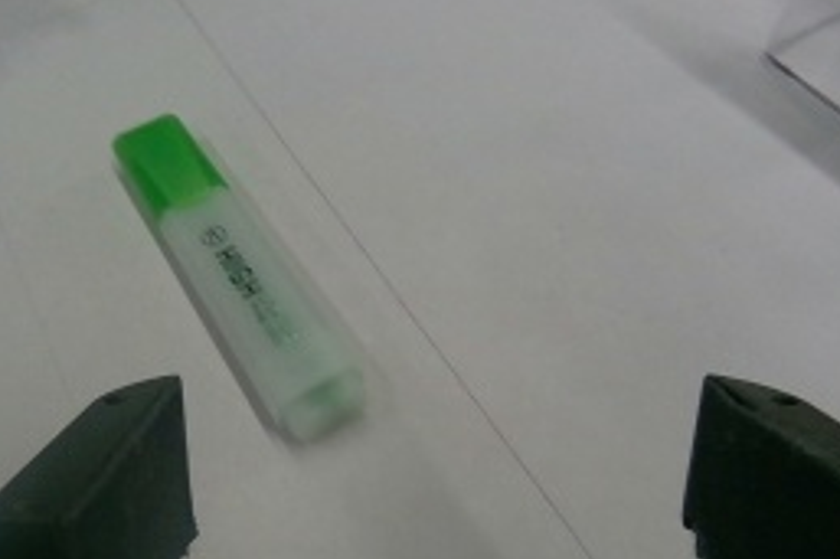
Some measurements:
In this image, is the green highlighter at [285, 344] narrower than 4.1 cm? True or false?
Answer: true
